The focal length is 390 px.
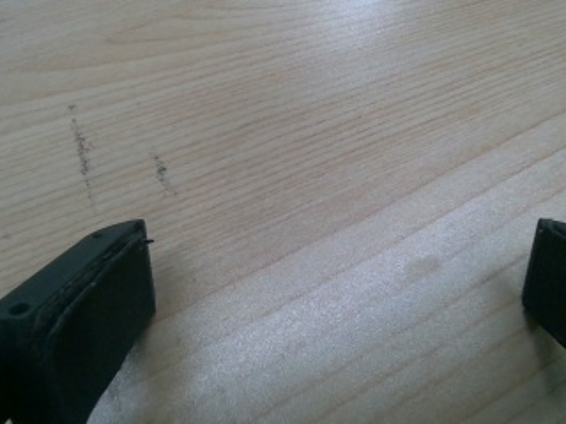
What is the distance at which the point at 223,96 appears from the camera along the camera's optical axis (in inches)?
5.06

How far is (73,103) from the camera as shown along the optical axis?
0.130 metres

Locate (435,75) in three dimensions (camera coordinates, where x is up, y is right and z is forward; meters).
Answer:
(0.047, 0.052, 0.128)

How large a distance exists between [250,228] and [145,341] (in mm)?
38

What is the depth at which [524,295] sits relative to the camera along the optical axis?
93mm

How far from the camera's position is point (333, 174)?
0.371 ft

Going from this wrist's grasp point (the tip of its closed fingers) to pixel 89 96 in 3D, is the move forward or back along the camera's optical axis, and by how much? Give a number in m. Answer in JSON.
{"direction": "forward", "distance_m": 0.018}

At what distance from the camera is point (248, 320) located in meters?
0.096

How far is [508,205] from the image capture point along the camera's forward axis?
105mm

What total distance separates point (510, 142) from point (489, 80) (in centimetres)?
2.6

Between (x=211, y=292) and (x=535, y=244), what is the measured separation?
7.6cm

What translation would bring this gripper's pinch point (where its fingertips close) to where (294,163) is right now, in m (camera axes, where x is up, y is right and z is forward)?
(0.022, -0.010, 0.002)

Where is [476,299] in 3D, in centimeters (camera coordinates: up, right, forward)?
(-2.2, 4.9, 9.5)

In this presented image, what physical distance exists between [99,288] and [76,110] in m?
0.086

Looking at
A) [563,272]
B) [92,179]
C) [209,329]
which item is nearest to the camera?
[563,272]

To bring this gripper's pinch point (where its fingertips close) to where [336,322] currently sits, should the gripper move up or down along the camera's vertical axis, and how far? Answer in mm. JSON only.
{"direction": "down", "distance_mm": 20}

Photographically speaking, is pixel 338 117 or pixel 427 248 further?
pixel 338 117

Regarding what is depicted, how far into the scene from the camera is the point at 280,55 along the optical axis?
0.136m

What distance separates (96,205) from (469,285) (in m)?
0.105

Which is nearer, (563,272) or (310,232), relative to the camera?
(563,272)

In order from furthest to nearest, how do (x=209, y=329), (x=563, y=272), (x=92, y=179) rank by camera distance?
(x=92, y=179)
(x=209, y=329)
(x=563, y=272)

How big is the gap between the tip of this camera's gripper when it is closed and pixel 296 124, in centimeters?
3.8

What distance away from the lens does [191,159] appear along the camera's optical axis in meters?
0.118

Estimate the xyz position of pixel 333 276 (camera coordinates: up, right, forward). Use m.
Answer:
(-0.017, 0.013, 0.099)

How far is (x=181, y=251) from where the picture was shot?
10.5 centimetres

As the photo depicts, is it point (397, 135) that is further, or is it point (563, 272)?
point (397, 135)

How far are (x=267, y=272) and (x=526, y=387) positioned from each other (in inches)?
2.61
